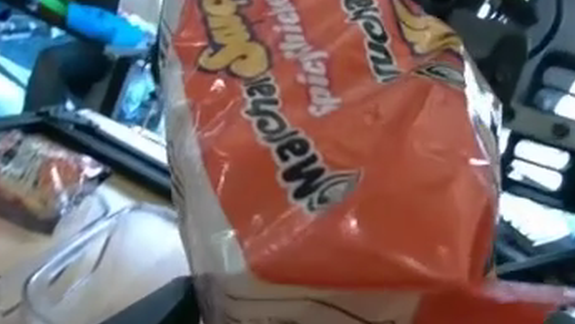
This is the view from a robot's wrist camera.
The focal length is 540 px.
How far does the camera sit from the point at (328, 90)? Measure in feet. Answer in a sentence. The point at (328, 90) lies at roughly 0.3 feet from the camera.
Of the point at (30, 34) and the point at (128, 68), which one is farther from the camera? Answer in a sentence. Comparing the point at (30, 34) and the point at (128, 68), the more distant object is the point at (30, 34).
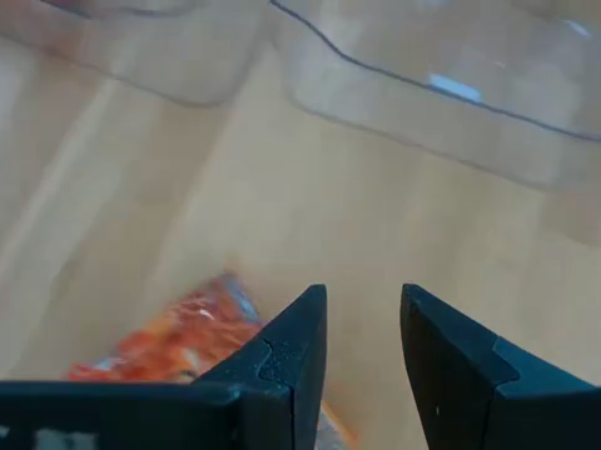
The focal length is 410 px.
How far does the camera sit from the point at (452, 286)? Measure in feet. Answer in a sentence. The point at (452, 286) lies at roughly 0.9 feet from the camera.
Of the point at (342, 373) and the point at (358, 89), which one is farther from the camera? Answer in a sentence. Comparing the point at (342, 373) and the point at (358, 89), the more distant object is the point at (358, 89).
